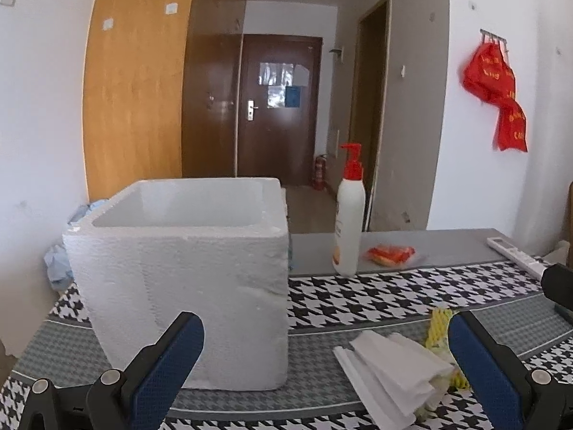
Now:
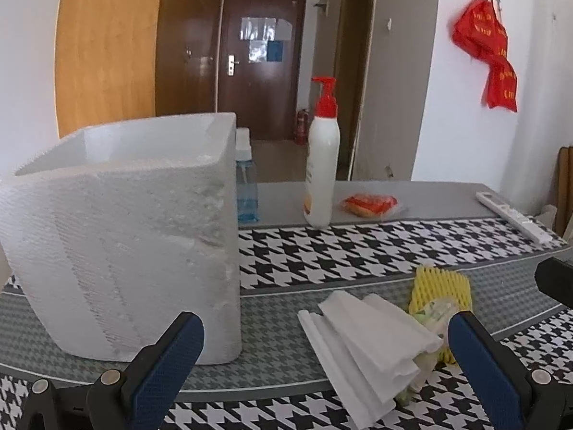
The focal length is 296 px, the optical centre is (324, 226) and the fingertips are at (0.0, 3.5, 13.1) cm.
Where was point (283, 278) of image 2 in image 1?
[318, 320]
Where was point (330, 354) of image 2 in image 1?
[362, 380]
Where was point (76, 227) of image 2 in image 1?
[162, 276]
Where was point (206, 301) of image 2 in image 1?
[266, 337]
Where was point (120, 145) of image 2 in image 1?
[175, 202]
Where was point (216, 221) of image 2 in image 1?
[281, 276]
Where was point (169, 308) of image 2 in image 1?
[235, 343]
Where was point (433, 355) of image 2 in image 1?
[446, 379]
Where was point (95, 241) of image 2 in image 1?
[178, 289]
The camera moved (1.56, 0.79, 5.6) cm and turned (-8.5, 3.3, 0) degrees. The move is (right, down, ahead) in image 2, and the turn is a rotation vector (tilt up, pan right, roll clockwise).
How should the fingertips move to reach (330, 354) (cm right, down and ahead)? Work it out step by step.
In image 1: (362, 380)
Lens distortion: too large to triangulate
Depth by eye ≈ 21.1 cm
Right of the camera ≈ 0.5 cm
Down from the camera ≈ 9.7 cm
From the fingertips = (right, down, depth) - fingertips = (0.5, 9.7, 21.1) - (0.0, 3.5, 13.1) = (0.5, 6.2, 8.0) cm
If I closed now, would that point be between the fingertips? no
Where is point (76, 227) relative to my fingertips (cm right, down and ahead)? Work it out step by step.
In image 1: (162, 276)
Lens distortion: too large to triangulate
Depth by eye ≈ 12.3 cm
Right of the camera ≈ -14.0 cm
Down from the camera ≈ 0.0 cm
From the fingertips = (right, down, depth) - fingertips = (-14.0, 0.0, 12.3) - (0.0, 3.5, 13.1) = (-14.0, -3.5, -0.8) cm
If I closed now, would that point be between the fingertips? no
